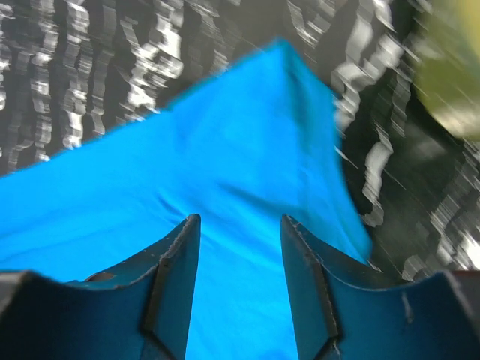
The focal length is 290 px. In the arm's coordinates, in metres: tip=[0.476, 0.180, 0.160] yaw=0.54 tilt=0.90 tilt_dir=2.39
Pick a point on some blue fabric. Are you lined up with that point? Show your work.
Blue fabric: at (241, 154)
Where the gripper would land if lowered vertically: (290, 201)
Offset right in the image ≈ -0.048 m
Offset up in the image ≈ 0.046 m
Image right, in the arm's axes = (cos(yaw), sin(yaw)) = (cos(0.54), sin(0.54)) = (0.858, 0.514)
Image up, in the arm's axes = (-sin(yaw), cos(yaw)) = (-0.514, 0.858)
Move = offset right * image right + offset up * image up = -0.048 * (0.858, 0.514) + 0.046 * (-0.514, 0.858) = (-0.065, 0.015) m
Goal = tip + move = (0.476, 0.180) + (-0.065, 0.015) = (0.411, 0.195) m
Length of the move = sqrt((-0.065)^2 + 0.015^2) = 0.067 m
Lined up (within 0.02 m)? 0.067 >= 0.02, so no
